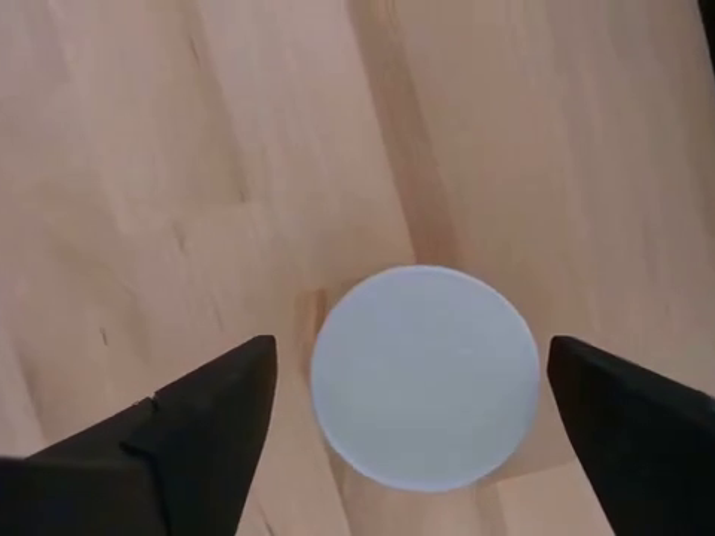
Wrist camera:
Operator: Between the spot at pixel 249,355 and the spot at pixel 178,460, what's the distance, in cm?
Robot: roughly 3.1 centimetres
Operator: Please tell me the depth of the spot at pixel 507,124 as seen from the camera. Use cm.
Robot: Looks like 15.3 centimetres.
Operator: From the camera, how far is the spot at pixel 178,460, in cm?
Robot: Its depth is about 6.4 centimetres.
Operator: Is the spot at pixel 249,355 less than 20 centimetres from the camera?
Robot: Yes
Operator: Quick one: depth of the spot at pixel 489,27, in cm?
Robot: Estimated at 15.1 centimetres.
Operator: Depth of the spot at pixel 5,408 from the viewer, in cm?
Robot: Looks like 16.6 centimetres.
